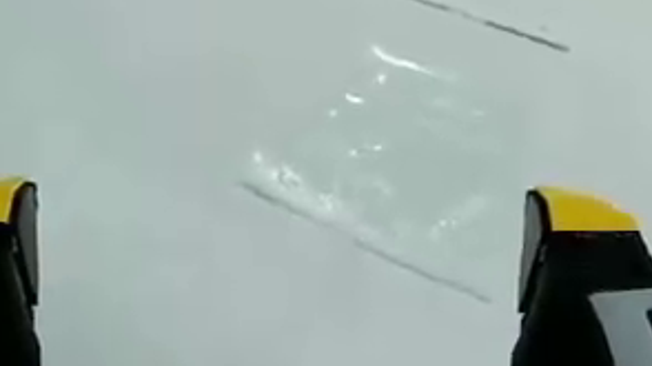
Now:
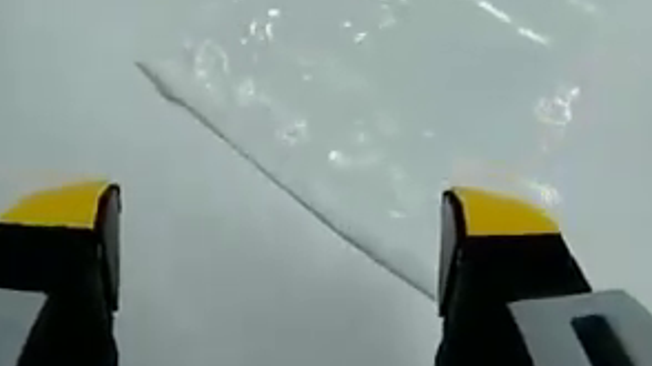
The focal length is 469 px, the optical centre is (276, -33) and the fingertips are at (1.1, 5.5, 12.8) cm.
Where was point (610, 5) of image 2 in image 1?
[529, 135]
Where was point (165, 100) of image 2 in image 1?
[267, 203]
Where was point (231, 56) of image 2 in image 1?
[302, 178]
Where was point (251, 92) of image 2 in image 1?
[329, 199]
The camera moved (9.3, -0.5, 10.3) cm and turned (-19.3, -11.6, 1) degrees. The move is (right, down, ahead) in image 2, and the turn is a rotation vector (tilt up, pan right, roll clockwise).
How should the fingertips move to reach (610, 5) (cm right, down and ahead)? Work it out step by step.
Same point in image 1: (529, 135)
Lens distortion: too large to triangulate
Depth ~ 22.6 cm
Right of the camera ~ 19.8 cm
Down from the camera ~ 2.2 cm
Offset = (right, down, depth) - fingertips = (19.8, 2.2, 22.6) - (1.1, 5.5, 12.8) = (18.7, -3.3, 9.8) cm
Would closing now pinch that exact spot? no
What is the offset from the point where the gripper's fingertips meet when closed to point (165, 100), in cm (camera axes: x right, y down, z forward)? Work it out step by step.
Same point in image 1: (267, 203)
Lens distortion: significant, but it mostly cancels in the depth
Without the rotation = (267, 203) rotated by (19.3, 11.6, -1) degrees = (362, 29)
Parallax in x = 362 - 165 = 197 px
Pixels from centre = 362 - 276 = 86 px
Depth = (focal length * move right - pixels from centre * move ahead) / parallax = (469 * 9.3 - 86 * 10.3) / 197 = (4361.7 - 885.8) / 197 = 3475.9 / 197 = 17.6 cm
Right of the camera ~ -4.4 cm
Down from the camera ~ 5.2 cm
Offset = (right, down, depth) - fingertips = (-4.4, 5.2, 17.6) - (1.1, 5.5, 12.8) = (-5.5, -0.3, 4.8) cm
Would closing now pinch that exact spot? no
